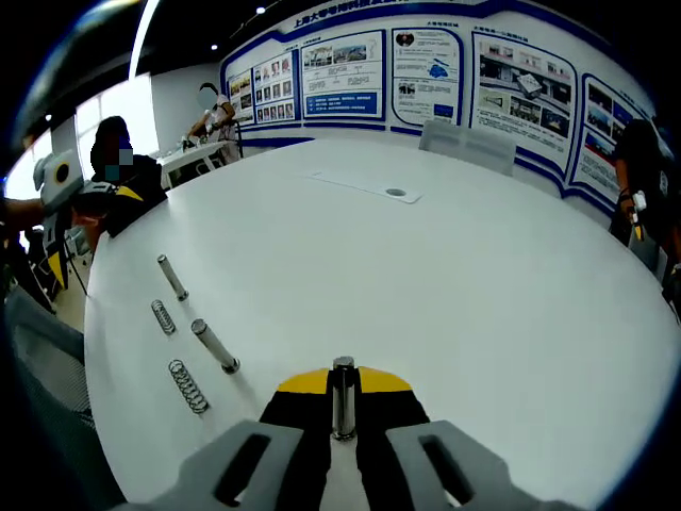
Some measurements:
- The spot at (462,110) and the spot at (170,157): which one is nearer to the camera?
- the spot at (462,110)
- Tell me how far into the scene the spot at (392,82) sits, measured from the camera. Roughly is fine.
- ~1.6 meters
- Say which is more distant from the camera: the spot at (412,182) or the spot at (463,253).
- the spot at (412,182)
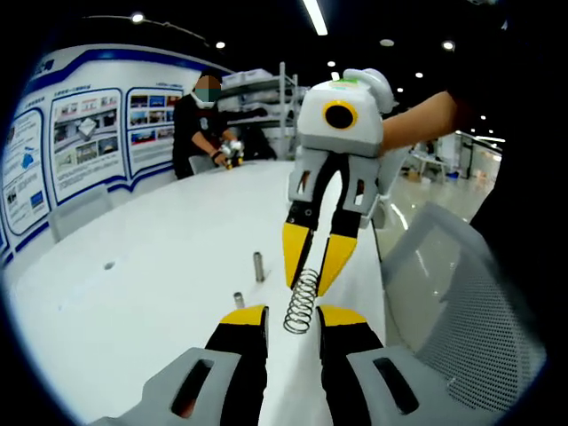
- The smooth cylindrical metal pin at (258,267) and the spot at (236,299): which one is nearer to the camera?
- the spot at (236,299)
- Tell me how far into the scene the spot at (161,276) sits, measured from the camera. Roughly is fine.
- ~0.3 meters
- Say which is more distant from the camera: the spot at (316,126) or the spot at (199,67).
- the spot at (199,67)
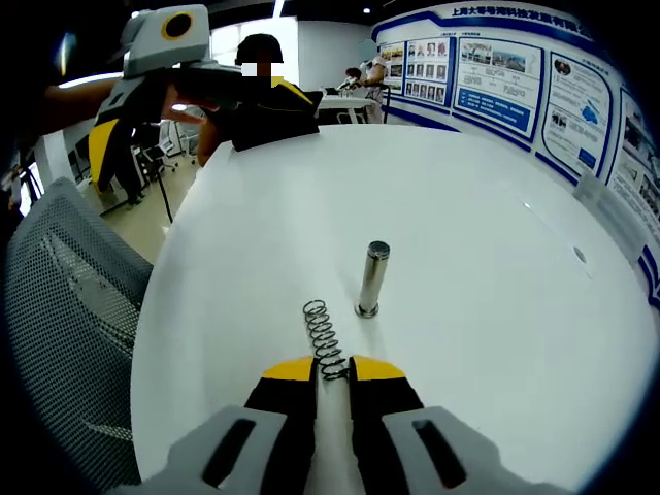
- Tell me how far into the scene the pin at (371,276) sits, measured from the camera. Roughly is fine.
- ~0.1 meters
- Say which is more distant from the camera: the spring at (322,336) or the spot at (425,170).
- the spot at (425,170)
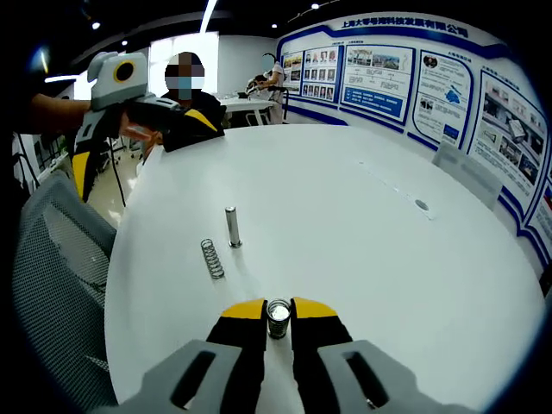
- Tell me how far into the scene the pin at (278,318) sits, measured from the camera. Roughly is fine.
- ~0.1 meters
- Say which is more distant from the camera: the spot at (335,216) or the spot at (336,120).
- the spot at (336,120)
